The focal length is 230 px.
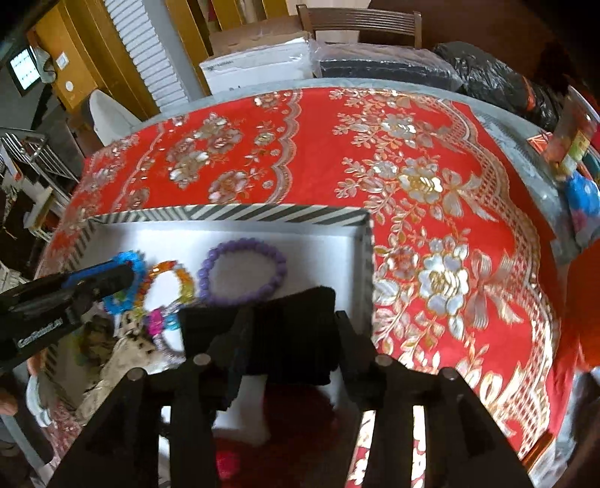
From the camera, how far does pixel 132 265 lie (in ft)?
0.621

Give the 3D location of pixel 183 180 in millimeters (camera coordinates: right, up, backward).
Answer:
(-131, 94, -251)

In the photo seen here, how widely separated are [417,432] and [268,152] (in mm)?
297

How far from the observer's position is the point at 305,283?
163 millimetres

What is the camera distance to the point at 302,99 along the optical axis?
0.292m

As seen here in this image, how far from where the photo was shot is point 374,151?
217 mm

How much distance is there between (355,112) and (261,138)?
13.3cm

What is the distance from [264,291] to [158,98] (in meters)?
1.142

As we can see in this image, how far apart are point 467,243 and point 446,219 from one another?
29 mm

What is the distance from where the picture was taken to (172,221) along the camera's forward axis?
19.4 cm

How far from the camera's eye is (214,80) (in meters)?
0.403

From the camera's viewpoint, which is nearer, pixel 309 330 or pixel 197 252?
pixel 309 330

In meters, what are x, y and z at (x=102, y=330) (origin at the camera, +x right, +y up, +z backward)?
(-0.177, -0.070, -0.156)

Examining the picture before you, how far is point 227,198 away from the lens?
22.0cm

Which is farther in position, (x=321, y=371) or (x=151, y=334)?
(x=151, y=334)

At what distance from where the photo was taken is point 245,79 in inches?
15.75

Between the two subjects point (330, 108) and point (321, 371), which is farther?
point (330, 108)
